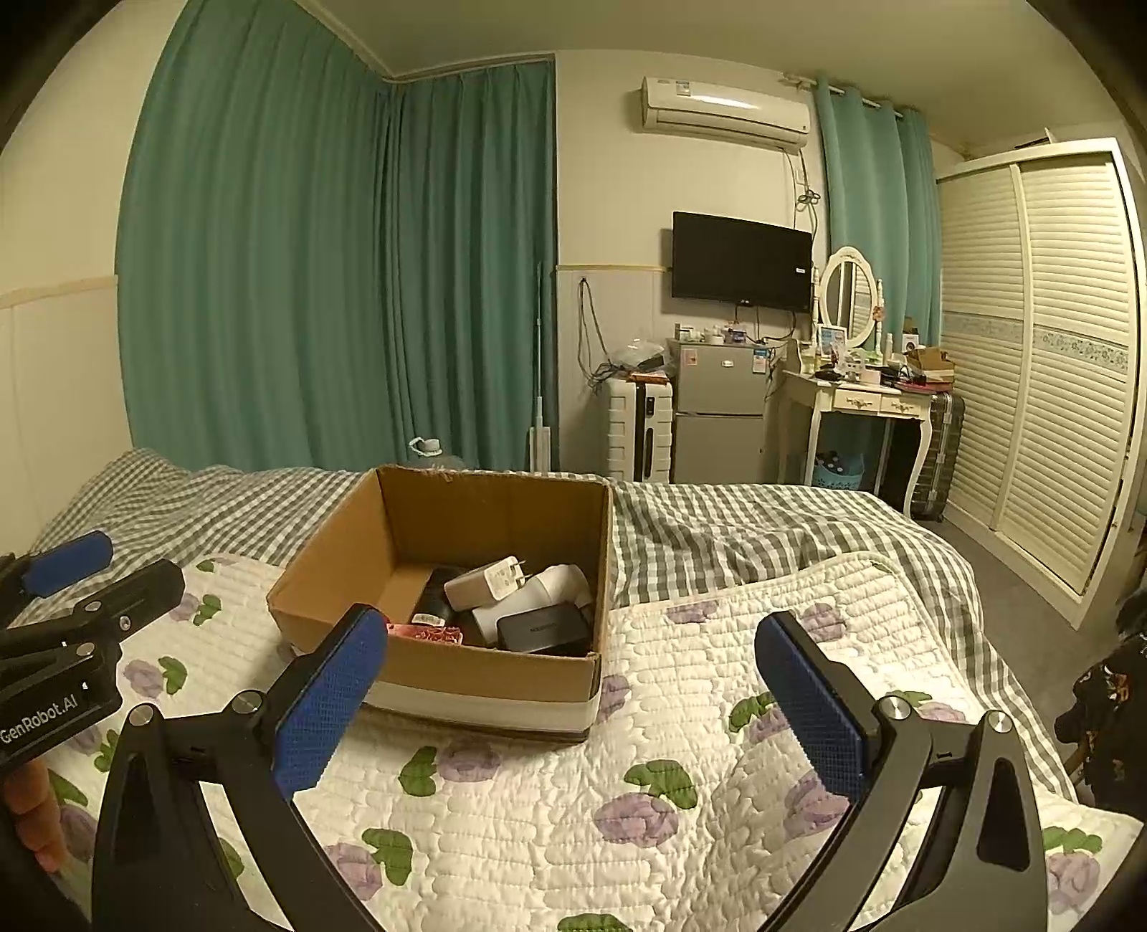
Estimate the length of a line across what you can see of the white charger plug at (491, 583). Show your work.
Actual span ≈ 6.9 cm
Endpoints: (448, 600), (522, 572)
Apparent span = sqrt((522 - 448)^2 + (600 - 572)^2) = 79 px
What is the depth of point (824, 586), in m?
0.351
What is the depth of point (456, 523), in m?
0.407
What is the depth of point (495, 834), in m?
0.199
